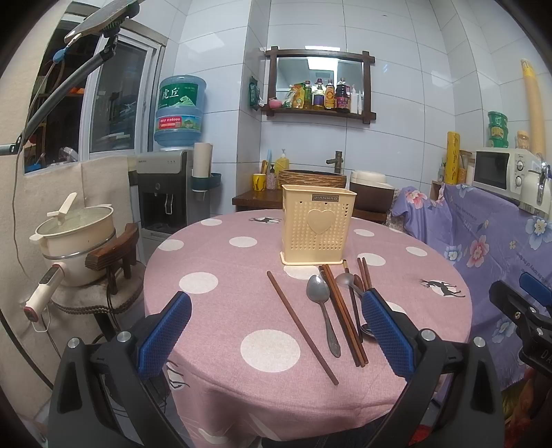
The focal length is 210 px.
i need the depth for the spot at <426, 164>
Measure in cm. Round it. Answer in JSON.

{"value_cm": 118}

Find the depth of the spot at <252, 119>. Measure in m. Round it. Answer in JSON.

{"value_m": 1.18}

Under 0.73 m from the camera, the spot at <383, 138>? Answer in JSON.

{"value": false}

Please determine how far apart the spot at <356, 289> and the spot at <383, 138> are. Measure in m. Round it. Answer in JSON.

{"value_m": 1.29}

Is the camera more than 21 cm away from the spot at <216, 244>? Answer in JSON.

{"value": true}

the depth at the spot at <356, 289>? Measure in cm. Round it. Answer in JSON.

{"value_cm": 33}

